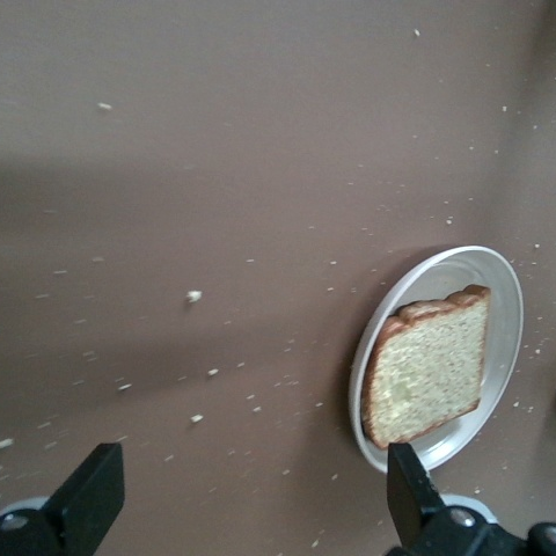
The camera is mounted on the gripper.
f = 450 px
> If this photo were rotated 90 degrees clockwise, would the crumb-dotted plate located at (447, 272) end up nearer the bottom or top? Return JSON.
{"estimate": "bottom"}
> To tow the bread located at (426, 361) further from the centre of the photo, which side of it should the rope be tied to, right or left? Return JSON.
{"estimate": "right"}
